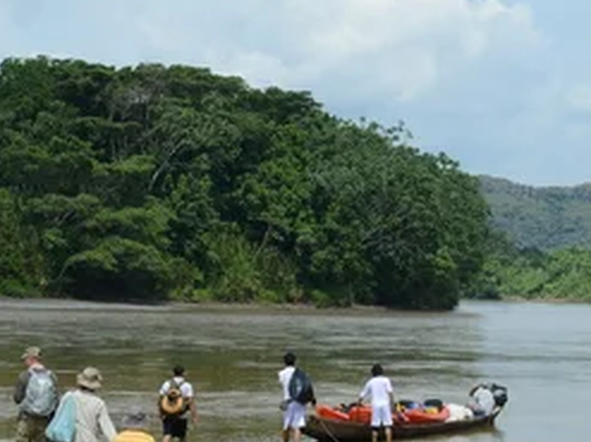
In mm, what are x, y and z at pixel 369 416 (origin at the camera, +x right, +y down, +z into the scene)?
(1381, 3654, 29820)

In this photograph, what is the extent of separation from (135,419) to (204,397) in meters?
23.5

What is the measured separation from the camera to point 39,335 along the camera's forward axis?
62532mm

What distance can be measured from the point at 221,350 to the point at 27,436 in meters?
39.7

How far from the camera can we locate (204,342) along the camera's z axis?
208 ft

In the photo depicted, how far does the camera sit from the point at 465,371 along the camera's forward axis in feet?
172

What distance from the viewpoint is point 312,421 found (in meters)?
29.3

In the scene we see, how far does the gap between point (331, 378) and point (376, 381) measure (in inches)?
693

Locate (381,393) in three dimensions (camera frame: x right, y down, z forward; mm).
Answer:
(1562, 3124, 29049)

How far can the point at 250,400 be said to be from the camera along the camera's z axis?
1489 inches

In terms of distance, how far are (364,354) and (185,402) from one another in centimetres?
3621

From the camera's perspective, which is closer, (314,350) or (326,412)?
(326,412)

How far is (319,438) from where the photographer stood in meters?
29.9

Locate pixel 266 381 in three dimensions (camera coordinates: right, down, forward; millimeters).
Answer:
(-789, 4406, 44016)

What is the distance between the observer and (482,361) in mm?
59012

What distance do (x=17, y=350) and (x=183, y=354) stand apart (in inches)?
221

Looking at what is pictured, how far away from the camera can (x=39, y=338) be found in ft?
199

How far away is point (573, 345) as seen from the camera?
76.8m

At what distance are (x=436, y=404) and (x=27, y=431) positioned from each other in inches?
616
